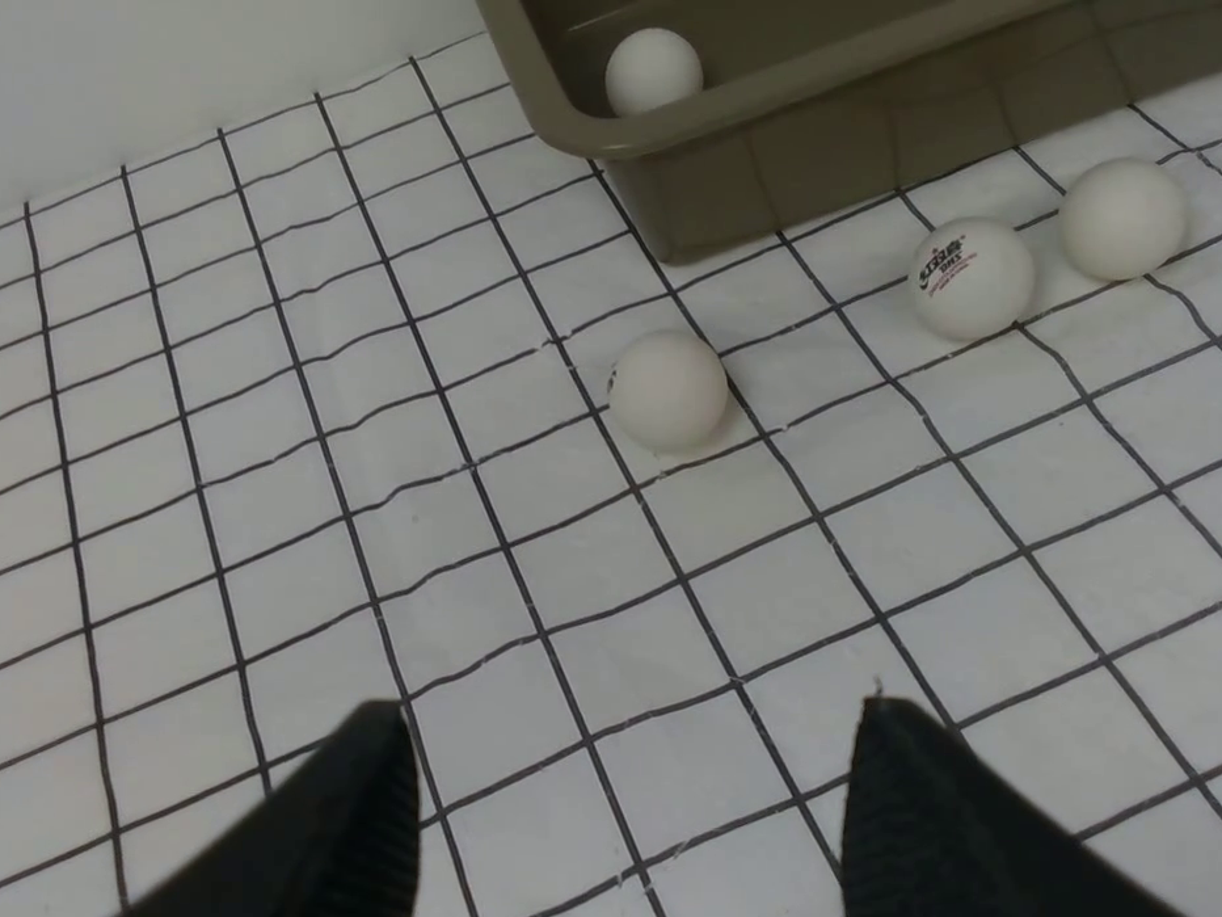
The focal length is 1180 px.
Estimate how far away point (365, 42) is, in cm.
54.6
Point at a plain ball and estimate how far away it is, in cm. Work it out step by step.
Pixel: (1126, 201)
Endpoints: (1124, 159), (1124, 280)
Span in pixels = 280 − 159 = 121 px
Real span ≈ 4.0 cm
Distance = focal length × real span ÷ span in pixels = 1180 × 4.0 ÷ 121 = 39.0 cm
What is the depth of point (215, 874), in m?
0.08
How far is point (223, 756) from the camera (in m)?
0.37
